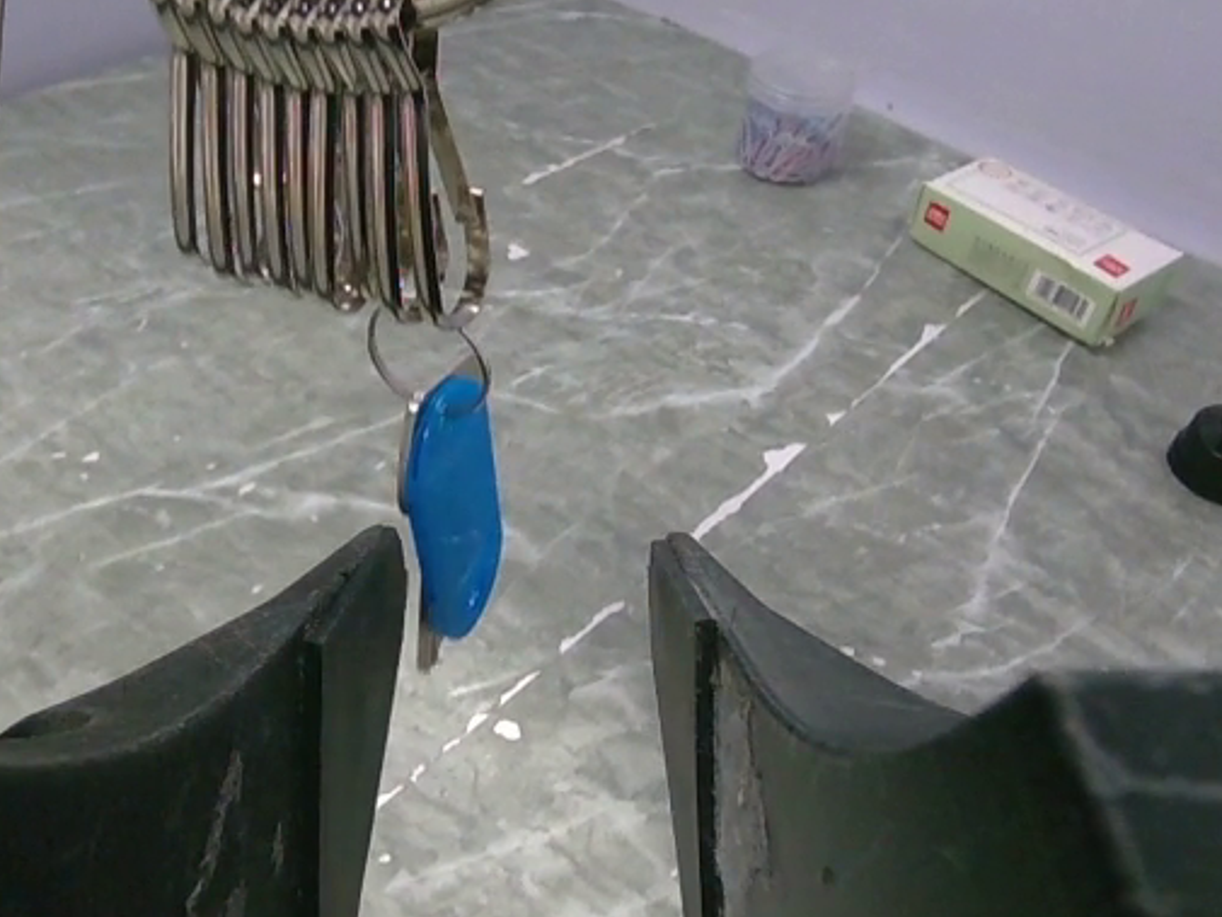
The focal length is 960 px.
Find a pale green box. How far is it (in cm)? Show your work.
Location: (1024, 238)
Edge pixels: (922, 189), (1154, 309)
Apparent span = √((1154 − 922)² + (309 − 189)²) = 261 px
True span ≈ 12.3 cm
Depth = focal length × true span ÷ apparent span = 960 × 12.3 ÷ 261 = 45.2 cm
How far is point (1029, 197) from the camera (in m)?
0.474
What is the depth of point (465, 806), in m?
0.289
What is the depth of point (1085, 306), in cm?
43.6
